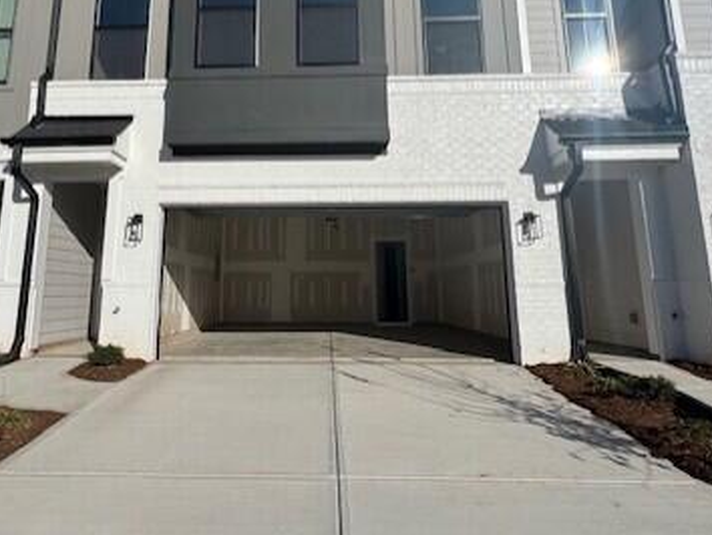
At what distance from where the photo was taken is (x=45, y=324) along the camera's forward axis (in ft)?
29.2

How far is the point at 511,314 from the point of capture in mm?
8923

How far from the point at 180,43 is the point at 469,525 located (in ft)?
26.8

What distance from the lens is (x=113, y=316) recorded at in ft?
27.9

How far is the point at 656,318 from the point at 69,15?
1140 centimetres

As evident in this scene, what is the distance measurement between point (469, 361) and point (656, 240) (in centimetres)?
362

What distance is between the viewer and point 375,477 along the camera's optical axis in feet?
14.6

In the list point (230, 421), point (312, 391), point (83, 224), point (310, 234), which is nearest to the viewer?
point (230, 421)

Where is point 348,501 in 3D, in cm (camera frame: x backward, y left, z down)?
(-400, 8, 160)

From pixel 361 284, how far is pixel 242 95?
837 centimetres

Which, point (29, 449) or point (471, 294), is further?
point (471, 294)

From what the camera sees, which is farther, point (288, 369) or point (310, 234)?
point (310, 234)

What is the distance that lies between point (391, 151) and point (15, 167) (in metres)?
6.35

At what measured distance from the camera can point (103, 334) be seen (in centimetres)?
846

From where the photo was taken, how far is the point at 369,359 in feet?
30.8

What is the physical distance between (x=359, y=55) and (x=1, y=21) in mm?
6822

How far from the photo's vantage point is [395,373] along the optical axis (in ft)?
27.0

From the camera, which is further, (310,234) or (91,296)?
(310,234)

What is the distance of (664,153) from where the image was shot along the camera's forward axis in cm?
841

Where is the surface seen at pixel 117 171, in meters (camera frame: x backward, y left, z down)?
(-8.51, 4.14, -1.67)

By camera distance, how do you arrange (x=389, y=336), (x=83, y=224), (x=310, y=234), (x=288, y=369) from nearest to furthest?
(x=288, y=369)
(x=83, y=224)
(x=389, y=336)
(x=310, y=234)

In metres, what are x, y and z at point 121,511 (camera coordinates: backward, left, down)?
(-3.67, 1.60, 1.61)

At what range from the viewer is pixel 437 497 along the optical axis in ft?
13.6
